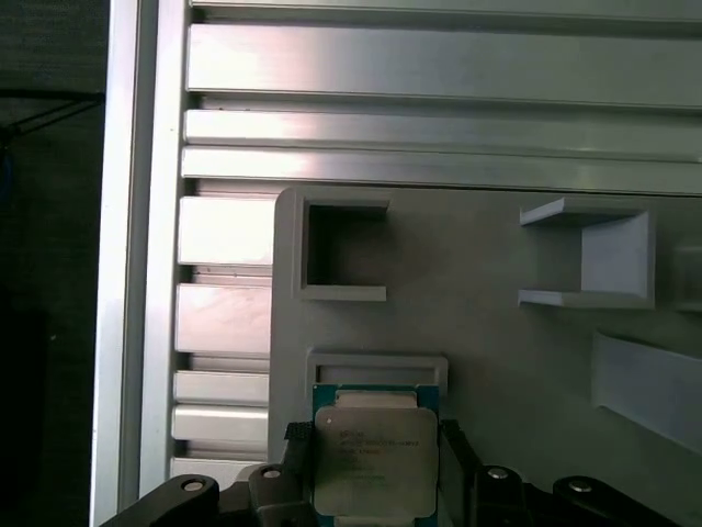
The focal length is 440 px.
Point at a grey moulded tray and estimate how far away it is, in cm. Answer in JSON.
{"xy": [618, 235], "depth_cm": 16.4}
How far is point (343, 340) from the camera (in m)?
0.189
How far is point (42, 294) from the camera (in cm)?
105.2
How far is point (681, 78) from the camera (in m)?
0.196
